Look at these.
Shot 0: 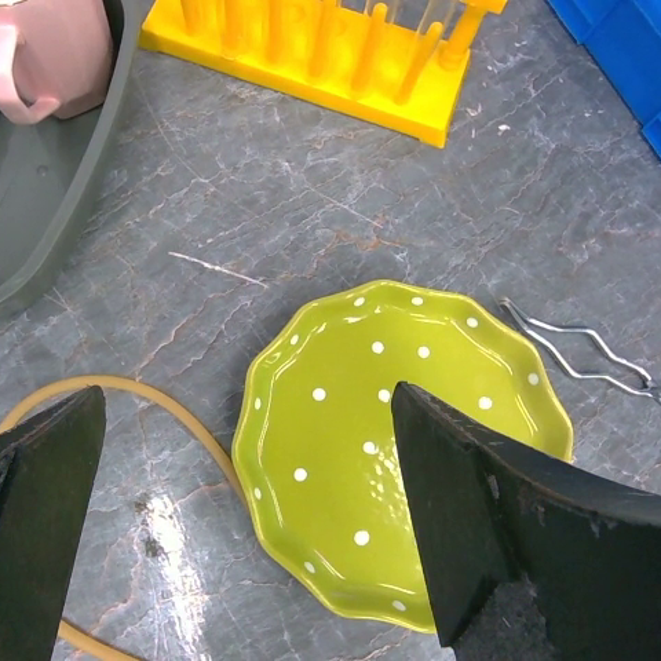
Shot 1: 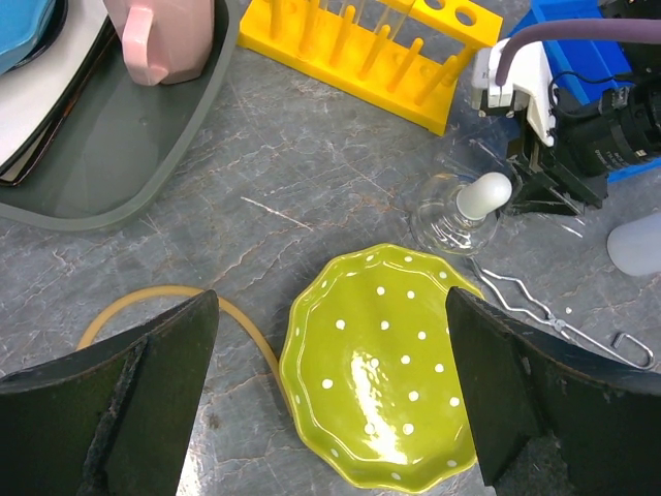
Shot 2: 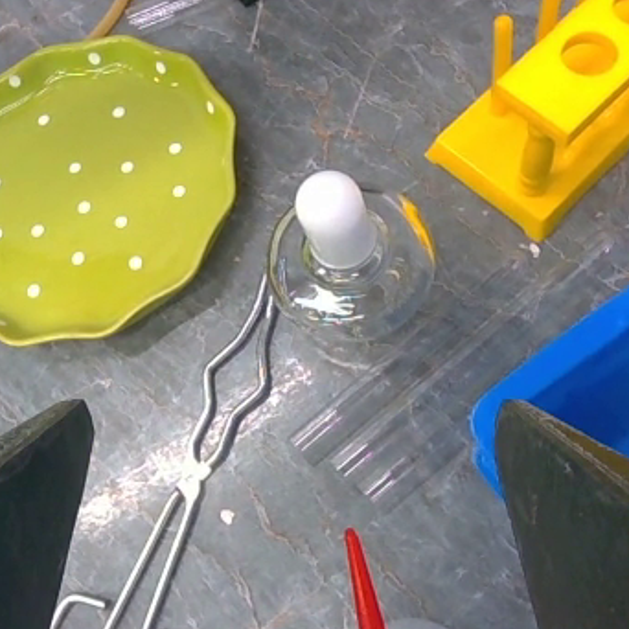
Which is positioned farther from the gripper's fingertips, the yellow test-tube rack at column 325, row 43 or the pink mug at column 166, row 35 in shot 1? yellow test-tube rack
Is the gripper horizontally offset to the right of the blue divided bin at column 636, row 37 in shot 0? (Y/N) N.
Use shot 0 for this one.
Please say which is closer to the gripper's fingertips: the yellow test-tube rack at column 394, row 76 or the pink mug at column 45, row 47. pink mug
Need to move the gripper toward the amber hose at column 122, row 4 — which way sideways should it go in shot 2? left
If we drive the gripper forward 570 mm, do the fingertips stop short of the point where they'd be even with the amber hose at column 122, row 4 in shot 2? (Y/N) N.
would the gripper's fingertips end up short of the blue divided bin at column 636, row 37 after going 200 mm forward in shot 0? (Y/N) Y.
